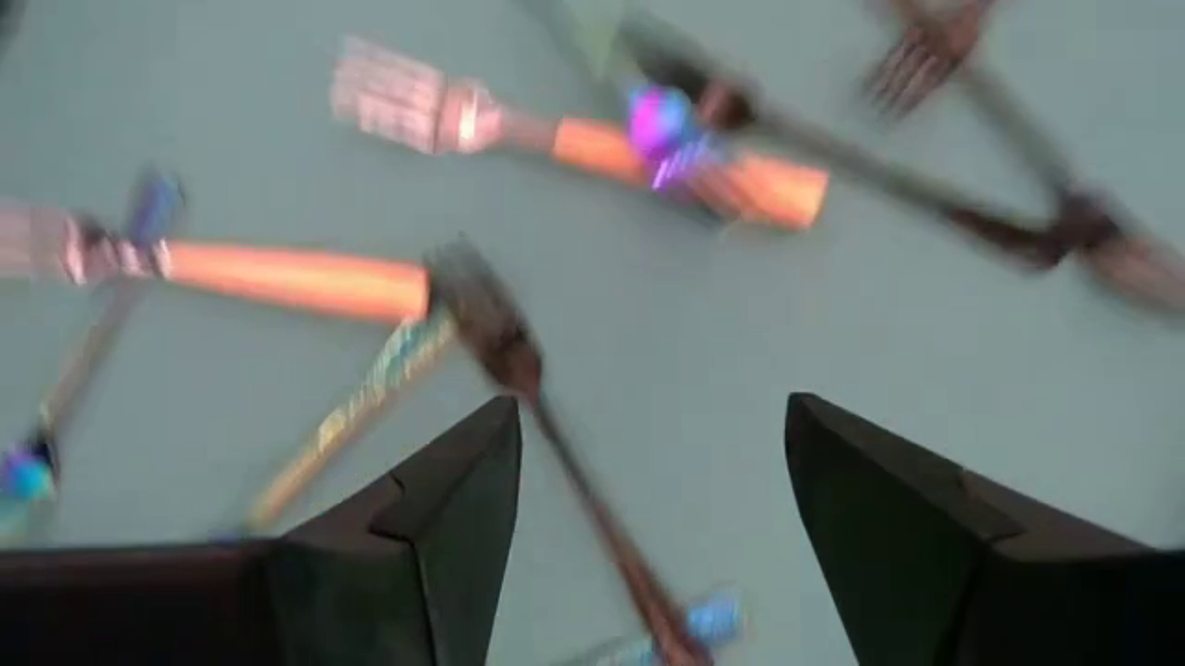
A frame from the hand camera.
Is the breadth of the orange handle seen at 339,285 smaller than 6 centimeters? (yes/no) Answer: Yes.
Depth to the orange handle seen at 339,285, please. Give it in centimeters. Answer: 24.5
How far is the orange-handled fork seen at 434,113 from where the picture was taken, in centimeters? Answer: 25.4
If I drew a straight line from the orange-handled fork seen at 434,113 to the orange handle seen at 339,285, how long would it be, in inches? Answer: 3.2
